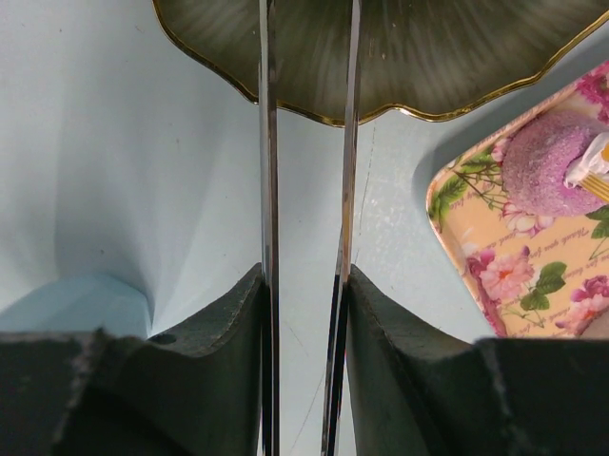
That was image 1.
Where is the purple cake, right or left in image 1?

right

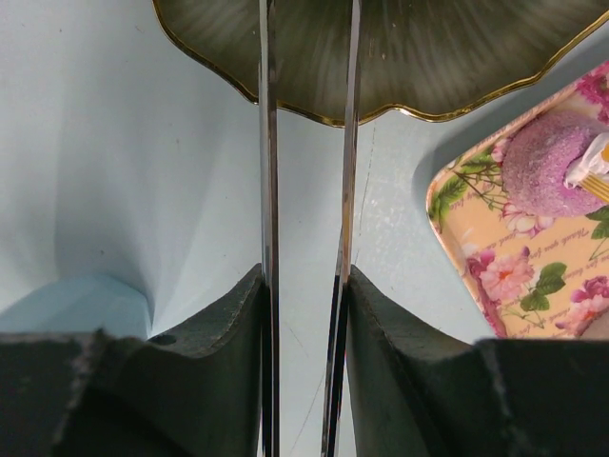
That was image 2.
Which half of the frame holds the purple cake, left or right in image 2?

right

